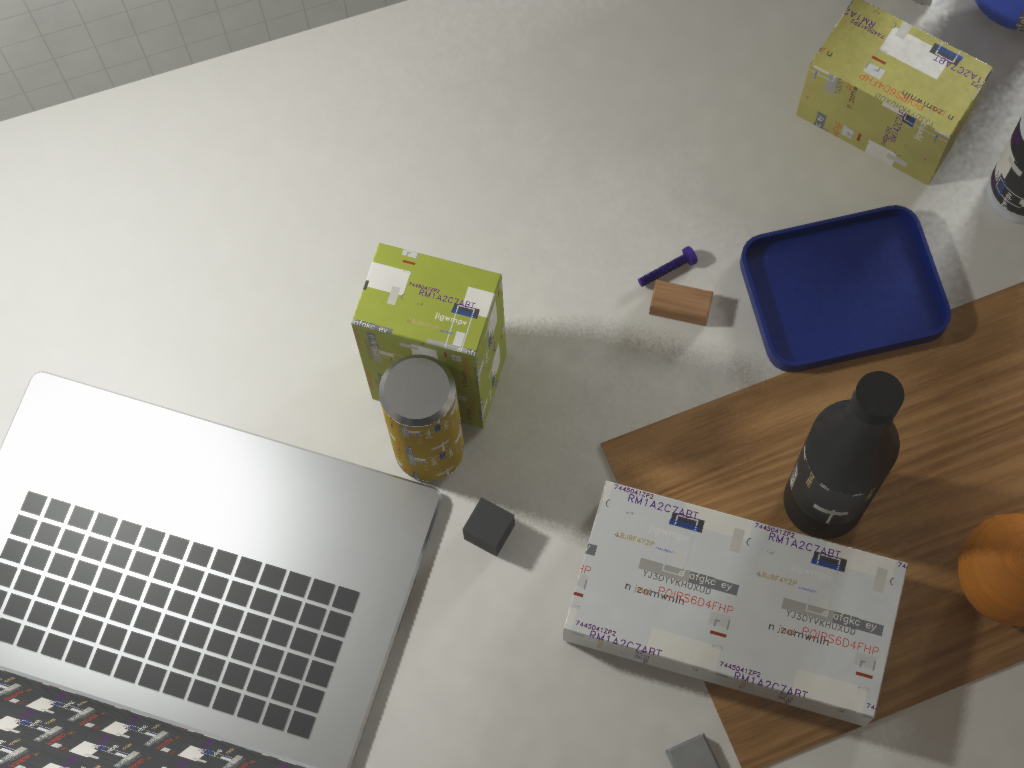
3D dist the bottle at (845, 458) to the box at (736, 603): 0.15m
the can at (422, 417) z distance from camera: 1.16m
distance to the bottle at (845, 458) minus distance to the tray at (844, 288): -0.21m
